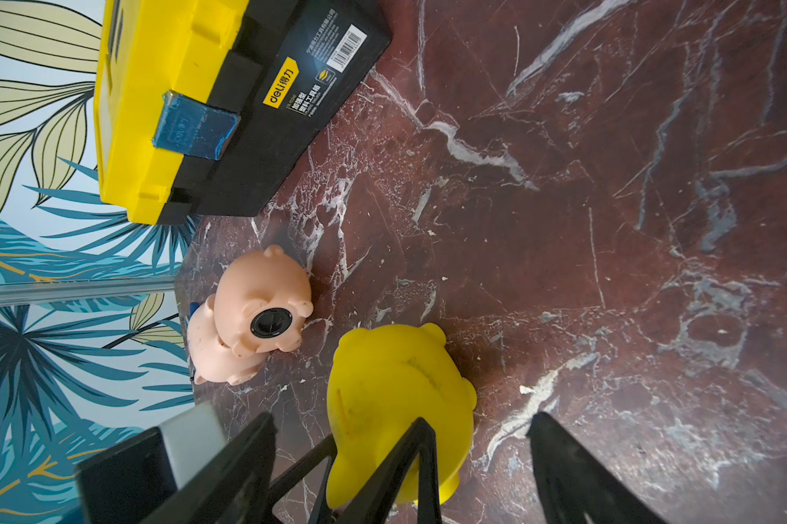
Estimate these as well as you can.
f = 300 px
**How far left/right must the TCP travel to sit in line with the toolbox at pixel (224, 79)?**
Left by 15.0 cm.

**What is the remaining forward travel for the fingers to reach the toolbox?**
22.2 cm.

**On which side, left or right, of the fingers is the pink piggy bank at pixel (219, 366)?**
Left.

